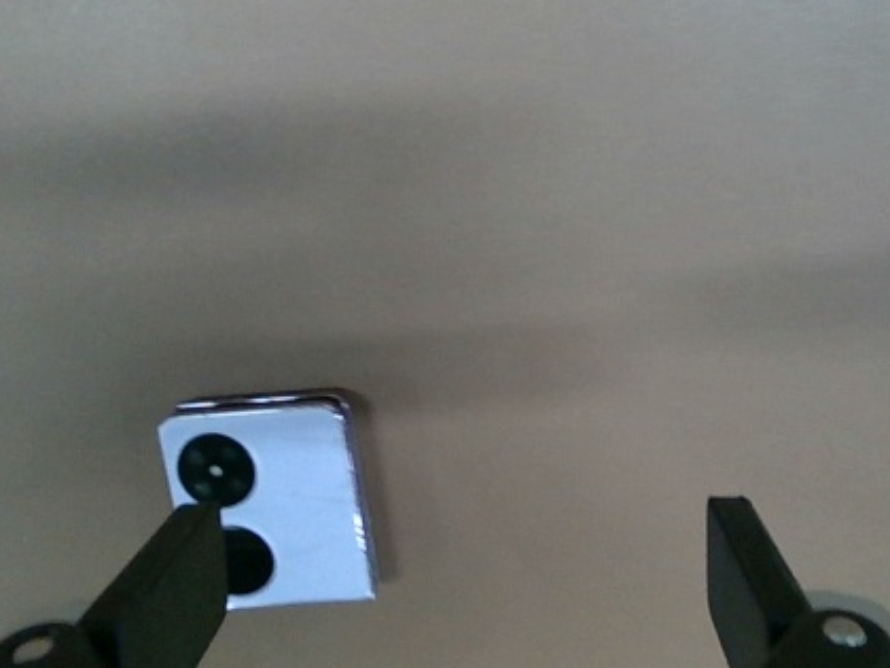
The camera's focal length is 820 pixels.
What's the distance from the claw tips to the phone near (272, 510), in cm?

Approximately 17.0 centimetres

